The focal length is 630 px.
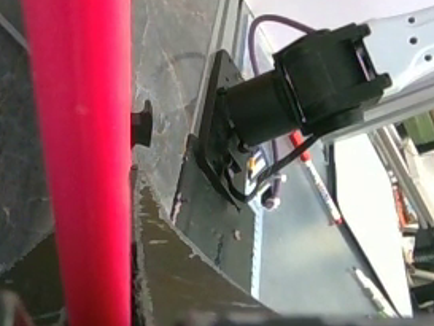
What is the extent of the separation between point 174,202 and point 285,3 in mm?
499

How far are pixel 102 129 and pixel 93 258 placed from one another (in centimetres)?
1.3

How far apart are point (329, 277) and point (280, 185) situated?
0.424ft

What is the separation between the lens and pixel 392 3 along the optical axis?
877mm

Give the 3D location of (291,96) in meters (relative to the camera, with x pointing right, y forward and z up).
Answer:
(0.065, 0.569, 0.060)

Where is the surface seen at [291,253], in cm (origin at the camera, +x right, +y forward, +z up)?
(7.5, 67.8, -9.3)

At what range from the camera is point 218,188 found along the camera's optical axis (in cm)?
55.1

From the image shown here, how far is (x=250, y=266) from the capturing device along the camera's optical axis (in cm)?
55.5

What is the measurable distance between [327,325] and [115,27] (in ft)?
0.07

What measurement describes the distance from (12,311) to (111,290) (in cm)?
2.6

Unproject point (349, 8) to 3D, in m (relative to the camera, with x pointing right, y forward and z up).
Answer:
(0.181, 0.886, 0.215)

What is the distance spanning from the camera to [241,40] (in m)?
0.79

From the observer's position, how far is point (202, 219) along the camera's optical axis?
505 mm

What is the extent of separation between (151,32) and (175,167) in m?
0.13

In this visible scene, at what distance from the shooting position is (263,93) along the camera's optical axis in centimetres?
58.6

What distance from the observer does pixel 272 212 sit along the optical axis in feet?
2.19

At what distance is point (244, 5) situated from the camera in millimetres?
873

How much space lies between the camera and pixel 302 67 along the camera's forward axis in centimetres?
54.5
